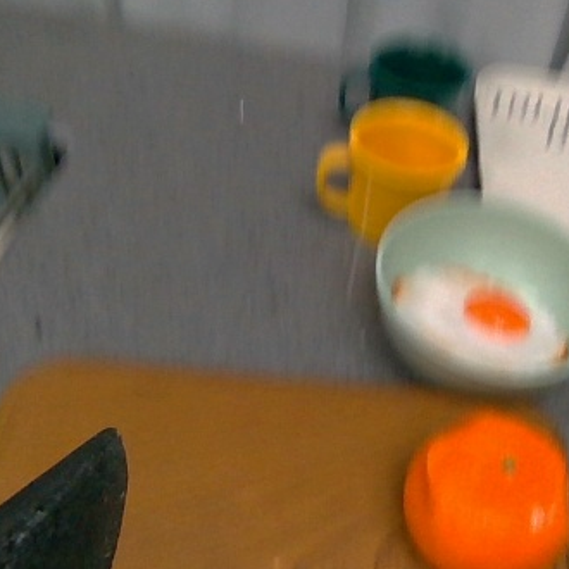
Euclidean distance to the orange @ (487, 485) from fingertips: 7.5 inches
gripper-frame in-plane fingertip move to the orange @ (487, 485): 1.9 inches right, then 5.0 inches down
